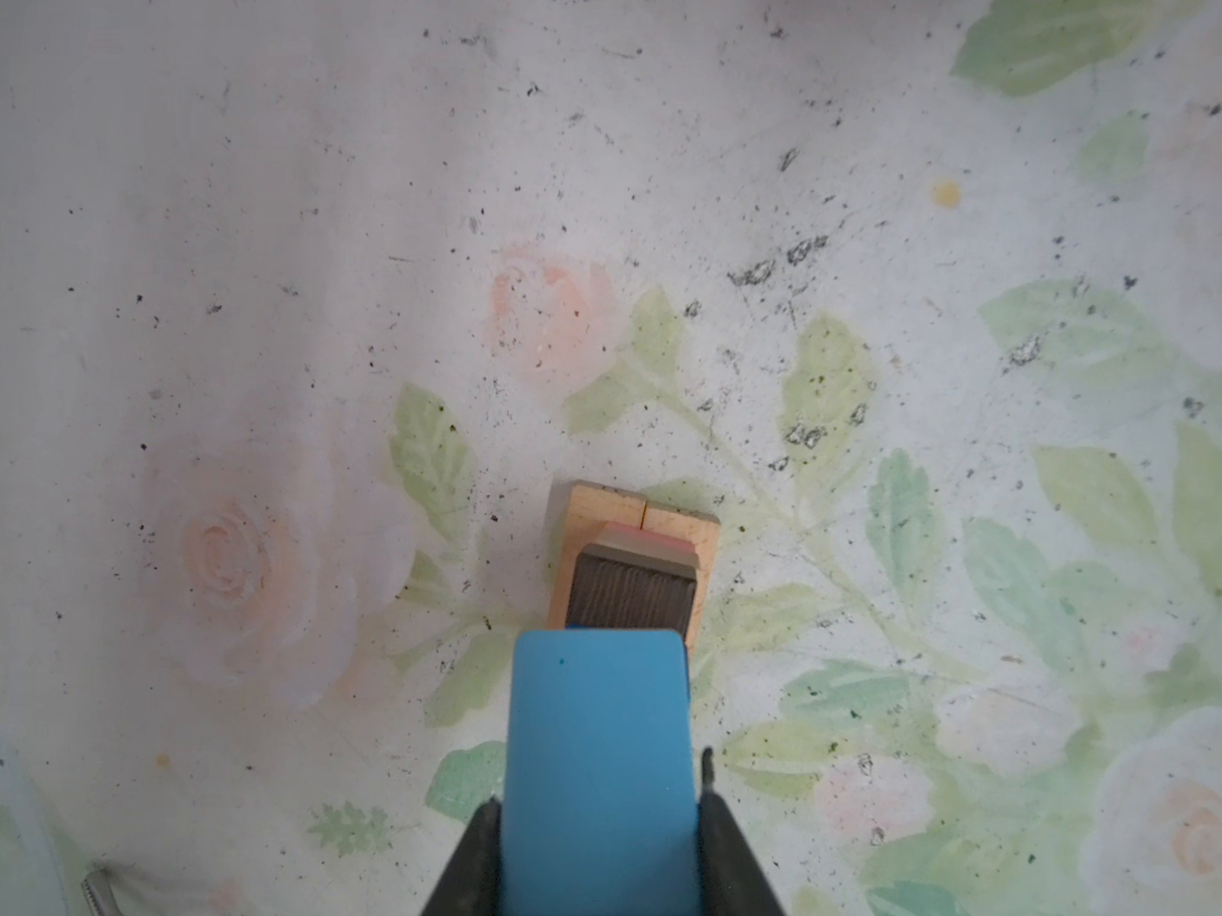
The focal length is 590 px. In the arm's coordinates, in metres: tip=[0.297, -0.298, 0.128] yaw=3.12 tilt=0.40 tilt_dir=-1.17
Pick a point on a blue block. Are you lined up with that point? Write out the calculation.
Blue block: at (600, 766)
Spot straight below the gripper: (595, 841)
Offset right in the picture ≈ 0.002 m
Offset up in the picture ≈ 0.015 m
Picture right, in the arm's axes = (cos(yaw), sin(yaw)) = (cos(3.12), sin(3.12)) = (-1.000, 0.022)
Picture up, in the arm's axes = (-sin(yaw), cos(yaw)) = (-0.022, -1.000)
Move = offset right × picture right + offset up × picture up = 0.002 × (-1.000, 0.022) + 0.015 × (-0.022, -1.000) = (-0.002, -0.015) m
Target = tip + move = (0.297, -0.298) + (-0.002, -0.015) = (0.295, -0.313) m
Length of the move = √((-0.002)² + (-0.015)²) = 0.015 m
Lined up (within 0.02 m)? 0.015 < 0.02, so yes
